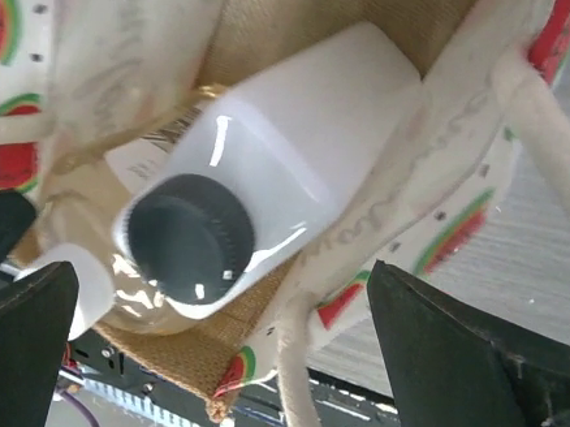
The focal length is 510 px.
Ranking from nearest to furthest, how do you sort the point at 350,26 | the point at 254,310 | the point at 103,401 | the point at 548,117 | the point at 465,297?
the point at 548,117
the point at 254,310
the point at 350,26
the point at 465,297
the point at 103,401

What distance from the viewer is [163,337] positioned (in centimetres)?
21.5

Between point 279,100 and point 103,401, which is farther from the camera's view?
point 103,401

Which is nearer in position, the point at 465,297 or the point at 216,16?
the point at 216,16

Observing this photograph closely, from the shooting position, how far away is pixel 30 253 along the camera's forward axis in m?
0.208

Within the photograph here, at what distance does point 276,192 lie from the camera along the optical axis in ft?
0.439

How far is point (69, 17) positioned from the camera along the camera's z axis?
187 millimetres

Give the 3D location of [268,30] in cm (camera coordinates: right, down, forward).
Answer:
(-0.9, -10.1, 28.3)

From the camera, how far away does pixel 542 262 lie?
0.941 feet

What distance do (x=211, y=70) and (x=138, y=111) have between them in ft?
0.202

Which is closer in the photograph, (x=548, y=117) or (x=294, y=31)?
(x=548, y=117)

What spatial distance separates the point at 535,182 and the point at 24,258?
0.247 meters

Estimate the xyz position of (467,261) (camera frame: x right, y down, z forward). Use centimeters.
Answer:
(10.3, 2.7, 30.2)

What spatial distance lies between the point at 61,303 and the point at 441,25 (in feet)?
0.700

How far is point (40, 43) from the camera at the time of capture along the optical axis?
0.596ft

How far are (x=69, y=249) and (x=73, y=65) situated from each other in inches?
3.15

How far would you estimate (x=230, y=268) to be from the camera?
0.132m

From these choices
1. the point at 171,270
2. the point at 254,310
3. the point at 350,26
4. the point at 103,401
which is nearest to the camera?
the point at 171,270

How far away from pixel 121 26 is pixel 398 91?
12.3 cm

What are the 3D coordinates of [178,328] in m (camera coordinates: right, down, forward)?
(-0.044, 0.048, 0.207)

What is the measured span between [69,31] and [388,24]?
153 millimetres

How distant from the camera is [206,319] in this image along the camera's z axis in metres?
0.230

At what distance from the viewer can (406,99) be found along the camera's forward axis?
23.4 centimetres
